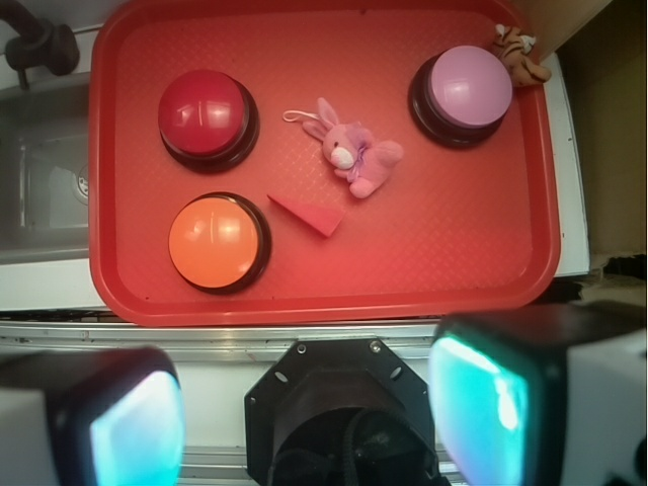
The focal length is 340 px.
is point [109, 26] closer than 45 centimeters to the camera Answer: yep
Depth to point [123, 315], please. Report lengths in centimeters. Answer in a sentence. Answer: The distance between the lens and point [123, 315] is 28.0 centimeters.
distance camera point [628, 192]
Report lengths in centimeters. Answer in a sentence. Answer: Relative to the camera, point [628, 192] sits at a depth of 26.8 centimeters.
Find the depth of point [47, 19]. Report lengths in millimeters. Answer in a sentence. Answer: The distance between the lens and point [47, 19] is 273 millimeters.
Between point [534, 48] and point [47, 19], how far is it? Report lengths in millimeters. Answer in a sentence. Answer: As the crow flies, point [47, 19] to point [534, 48] is 451 millimeters.
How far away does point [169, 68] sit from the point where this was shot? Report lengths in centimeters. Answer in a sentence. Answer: From the lens, point [169, 68] is about 29.9 centimeters away.
